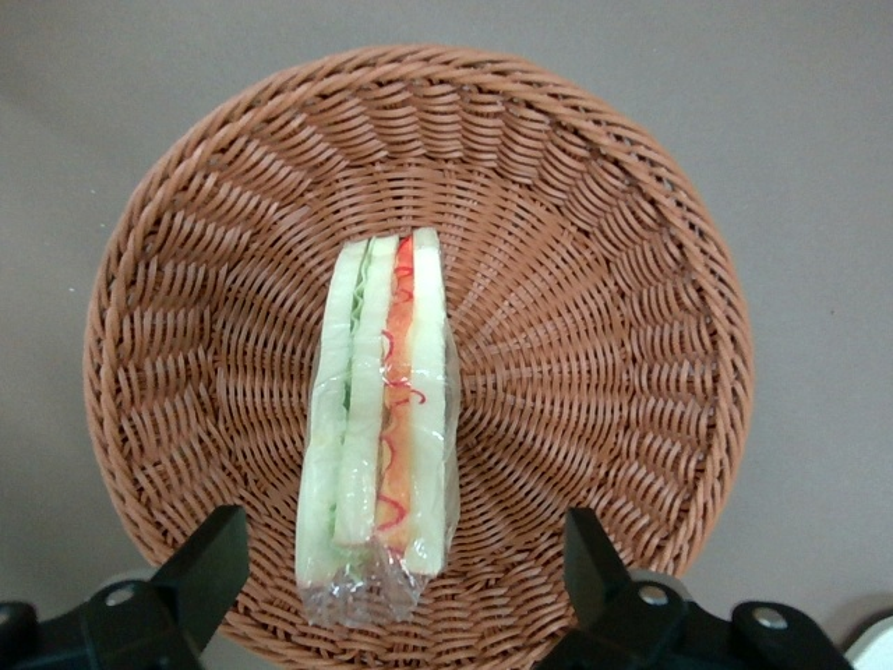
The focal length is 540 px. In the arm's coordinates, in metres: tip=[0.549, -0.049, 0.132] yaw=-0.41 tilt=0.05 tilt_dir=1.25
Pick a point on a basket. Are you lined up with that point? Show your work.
Basket: pixel (600, 317)
Going straight down, the gripper lands at: (412, 500)
Offset right in the image ≈ 0.088 m
Offset up in the image ≈ 0.050 m
Image right, in the arm's axes = (cos(yaw), sin(yaw)) = (cos(-0.41), sin(-0.41)) = (0.917, -0.399)
Image up, in the arm's axes = (-sin(yaw), cos(yaw)) = (0.399, 0.917)
Move = offset right × image right + offset up × image up = 0.088 × (0.917, -0.399) + 0.050 × (0.399, 0.917) = (0.101, 0.011) m
Target = tip + move = (0.549, -0.049) + (0.101, 0.011) = (0.650, -0.038) m
Distance to move = √(0.101² + 0.011²) = 0.102 m
Lined up (within 0.02 m)? 0.102 ≥ 0.02, so no
